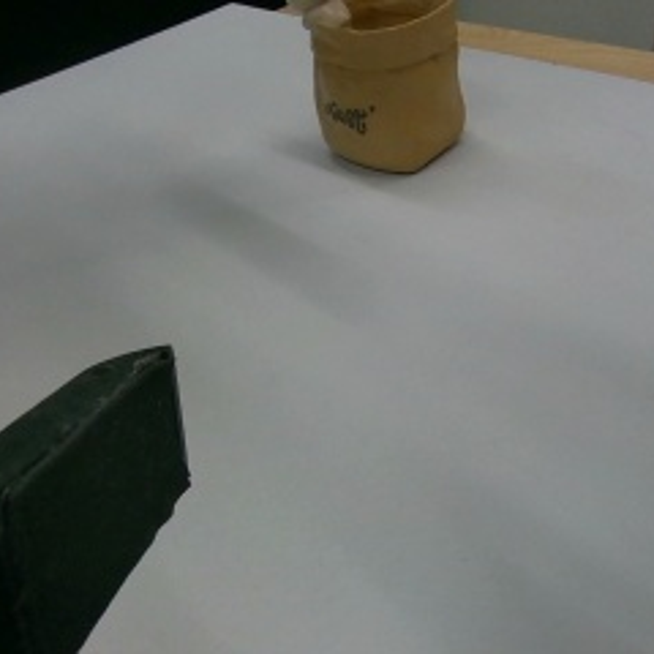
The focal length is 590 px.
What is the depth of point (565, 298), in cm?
23.8
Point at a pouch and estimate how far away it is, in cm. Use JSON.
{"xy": [388, 85], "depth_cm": 29.1}
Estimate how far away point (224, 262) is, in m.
0.287
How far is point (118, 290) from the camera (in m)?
0.283
